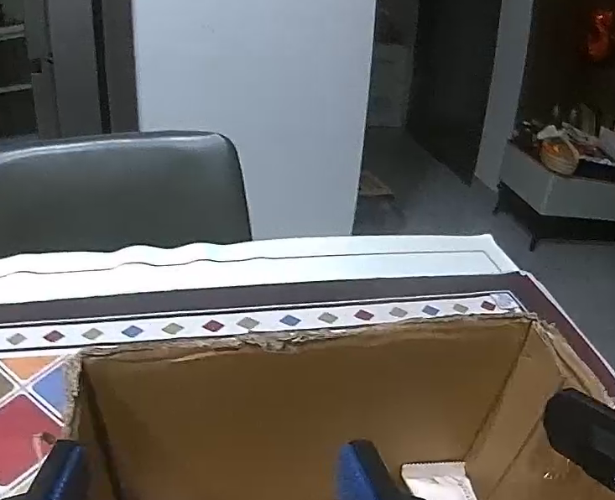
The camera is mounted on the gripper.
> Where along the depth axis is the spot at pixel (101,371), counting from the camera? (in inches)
7.7 in
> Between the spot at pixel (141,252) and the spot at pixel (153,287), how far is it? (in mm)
66 mm
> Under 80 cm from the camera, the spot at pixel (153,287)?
Yep
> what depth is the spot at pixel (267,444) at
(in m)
0.248 m
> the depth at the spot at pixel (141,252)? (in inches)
21.4 in
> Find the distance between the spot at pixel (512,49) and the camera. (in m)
2.270 m
